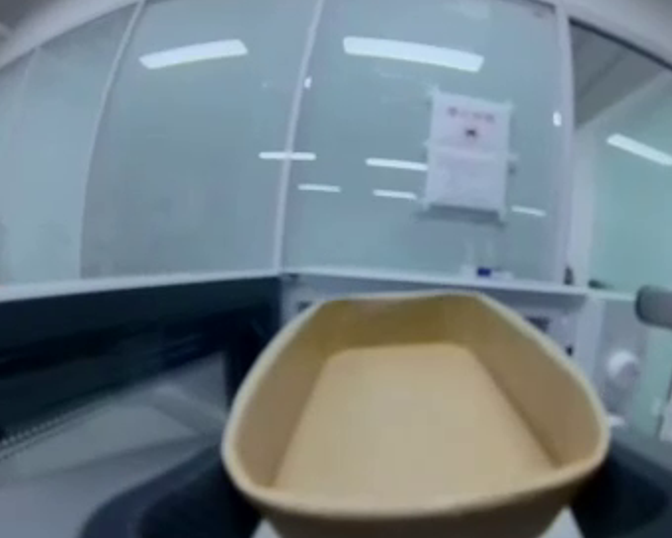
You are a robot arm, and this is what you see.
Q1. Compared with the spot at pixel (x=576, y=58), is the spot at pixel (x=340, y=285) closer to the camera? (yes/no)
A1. yes

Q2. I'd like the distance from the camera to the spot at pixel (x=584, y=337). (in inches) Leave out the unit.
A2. 9.4

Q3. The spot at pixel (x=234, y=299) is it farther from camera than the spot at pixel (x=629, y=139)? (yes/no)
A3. no

